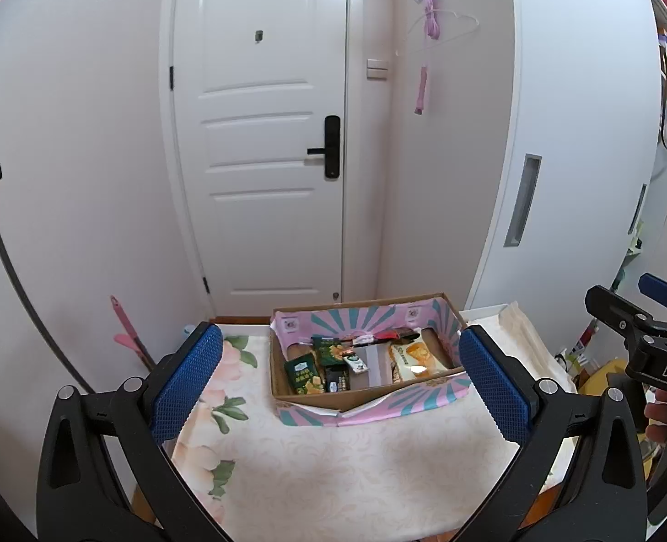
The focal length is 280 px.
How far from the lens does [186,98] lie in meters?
0.907

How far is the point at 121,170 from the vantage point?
74.1cm

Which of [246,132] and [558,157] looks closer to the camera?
[558,157]

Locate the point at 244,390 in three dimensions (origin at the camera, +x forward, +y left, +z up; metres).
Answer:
(0.447, 0.155, -0.211)

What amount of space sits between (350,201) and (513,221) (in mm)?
854

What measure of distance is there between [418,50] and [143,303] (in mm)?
1326

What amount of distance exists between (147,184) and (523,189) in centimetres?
123.2

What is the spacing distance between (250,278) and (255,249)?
0.184 meters

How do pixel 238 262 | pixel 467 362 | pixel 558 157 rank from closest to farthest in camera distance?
pixel 467 362 → pixel 558 157 → pixel 238 262

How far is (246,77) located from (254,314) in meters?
1.239

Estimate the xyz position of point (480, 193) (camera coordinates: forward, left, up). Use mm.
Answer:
(490, -291, 150)

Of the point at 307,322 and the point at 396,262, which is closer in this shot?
the point at 307,322

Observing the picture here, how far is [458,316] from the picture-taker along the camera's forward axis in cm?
44.5

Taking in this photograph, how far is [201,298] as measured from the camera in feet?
4.840

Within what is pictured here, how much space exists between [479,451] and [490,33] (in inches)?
28.39

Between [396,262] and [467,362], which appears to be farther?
[396,262]

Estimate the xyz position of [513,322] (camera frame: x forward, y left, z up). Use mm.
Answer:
(516, -386, -121)

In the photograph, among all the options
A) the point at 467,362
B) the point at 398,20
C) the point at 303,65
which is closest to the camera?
the point at 467,362

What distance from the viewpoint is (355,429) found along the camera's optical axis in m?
0.391

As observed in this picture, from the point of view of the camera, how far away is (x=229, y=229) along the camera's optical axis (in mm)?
1273

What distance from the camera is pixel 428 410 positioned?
0.409 metres

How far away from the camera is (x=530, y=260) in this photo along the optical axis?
537 mm

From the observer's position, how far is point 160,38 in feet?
2.302
